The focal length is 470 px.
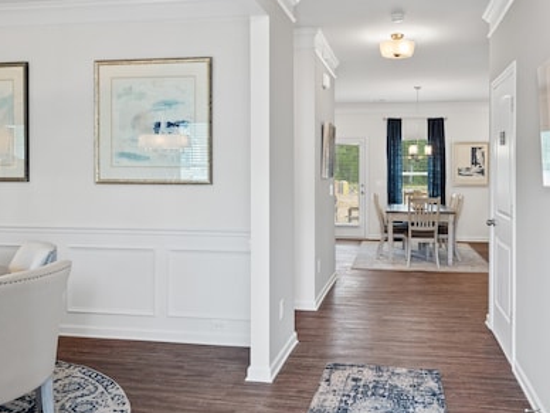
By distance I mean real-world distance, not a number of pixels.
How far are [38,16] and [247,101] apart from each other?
1.82m

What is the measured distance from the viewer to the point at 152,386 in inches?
120

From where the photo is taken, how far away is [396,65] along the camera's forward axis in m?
5.71

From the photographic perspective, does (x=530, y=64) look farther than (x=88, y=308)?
No

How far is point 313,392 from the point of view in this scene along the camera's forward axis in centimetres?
288

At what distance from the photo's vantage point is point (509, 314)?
3.22m

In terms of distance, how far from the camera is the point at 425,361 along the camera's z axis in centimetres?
328

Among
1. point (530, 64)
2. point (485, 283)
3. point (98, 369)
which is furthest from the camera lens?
point (485, 283)

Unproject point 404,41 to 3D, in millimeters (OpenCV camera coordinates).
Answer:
(1174, -1485, 4080)

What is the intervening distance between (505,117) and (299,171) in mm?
2007

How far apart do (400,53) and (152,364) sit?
3279mm

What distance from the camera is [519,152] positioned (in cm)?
290

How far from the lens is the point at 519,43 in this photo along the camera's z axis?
2789 millimetres

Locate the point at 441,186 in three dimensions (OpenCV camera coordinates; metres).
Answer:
(3.29, -0.39, 8.92)

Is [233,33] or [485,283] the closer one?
[233,33]

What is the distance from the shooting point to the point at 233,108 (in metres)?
3.55

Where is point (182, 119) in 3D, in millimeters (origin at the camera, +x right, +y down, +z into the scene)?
(-698, -666, 3660)

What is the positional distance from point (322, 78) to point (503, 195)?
90.7 inches

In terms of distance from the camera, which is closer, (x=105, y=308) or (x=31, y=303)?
(x=31, y=303)

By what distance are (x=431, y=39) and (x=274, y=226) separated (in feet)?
8.96

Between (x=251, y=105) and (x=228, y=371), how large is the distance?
1768 mm

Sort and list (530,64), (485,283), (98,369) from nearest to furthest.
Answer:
(530,64) < (98,369) < (485,283)

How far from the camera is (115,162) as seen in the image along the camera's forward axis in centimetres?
379
